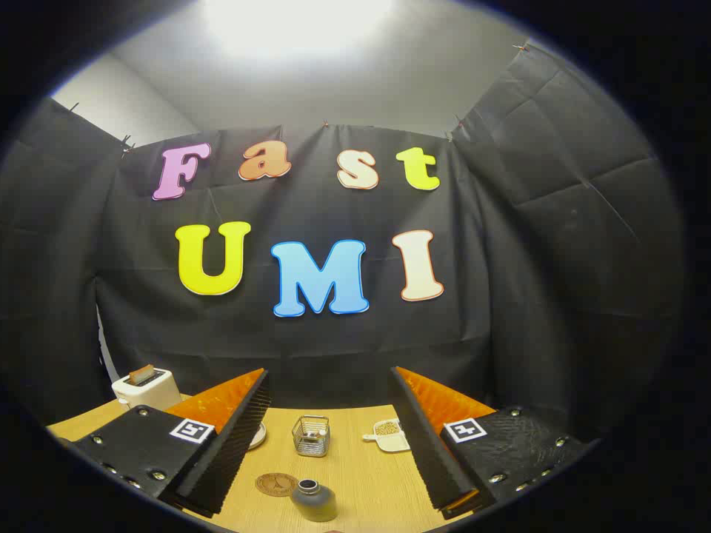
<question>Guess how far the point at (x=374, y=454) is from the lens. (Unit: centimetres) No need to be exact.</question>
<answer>37 centimetres</answer>
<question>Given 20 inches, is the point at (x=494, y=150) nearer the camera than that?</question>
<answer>Nope</answer>
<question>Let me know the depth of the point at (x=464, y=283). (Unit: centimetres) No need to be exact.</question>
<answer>80 centimetres</answer>
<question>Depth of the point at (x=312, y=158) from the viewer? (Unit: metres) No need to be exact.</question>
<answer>0.84 metres</answer>
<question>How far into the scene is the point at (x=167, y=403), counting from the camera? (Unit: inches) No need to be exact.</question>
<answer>16 inches</answer>
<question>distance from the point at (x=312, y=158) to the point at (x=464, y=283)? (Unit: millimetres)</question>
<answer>777 millimetres</answer>
